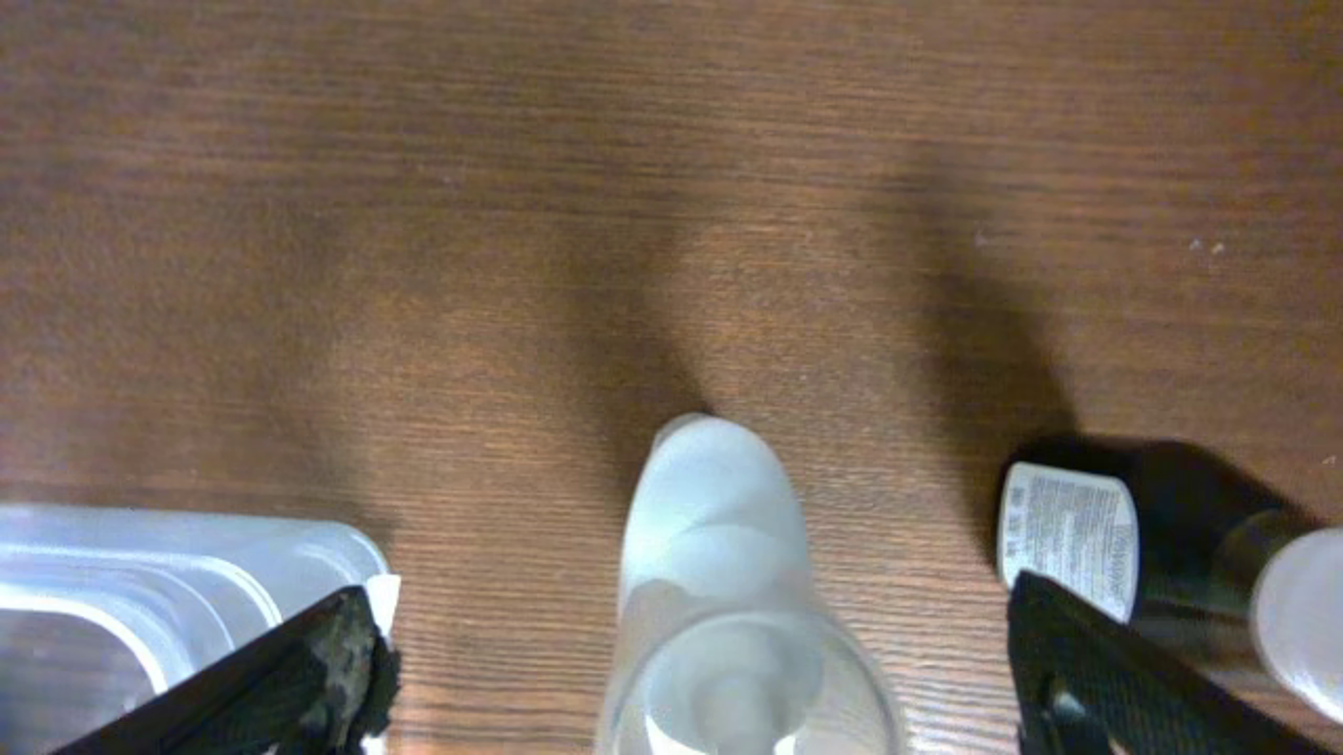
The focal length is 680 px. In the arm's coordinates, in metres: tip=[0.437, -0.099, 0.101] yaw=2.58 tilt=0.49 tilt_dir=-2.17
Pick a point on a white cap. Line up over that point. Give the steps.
White cap: pixel (1297, 588)
Where the gripper would land: (659, 514)
Error right in the picture: about 0.101 m
Error up in the picture: about 0.002 m
Picture right, in the arm's axes = (cos(yaw), sin(yaw)) = (cos(2.58), sin(2.58)) = (-0.846, 0.533)
Picture up, in the arm's axes = (-sin(yaw), cos(yaw)) = (-0.533, -0.846)
Move = error right * picture right + error up * picture up = 0.101 * (-0.846, 0.533) + 0.002 * (-0.533, -0.846) = (-0.087, 0.052) m
Target = tip + move = (0.437, -0.099) + (-0.087, 0.052) = (0.350, -0.047) m
Length of the move = sqrt((-0.087)^2 + 0.052^2) = 0.101 m
Lined up already (within 0.02 m)? 0.101 >= 0.02, so no
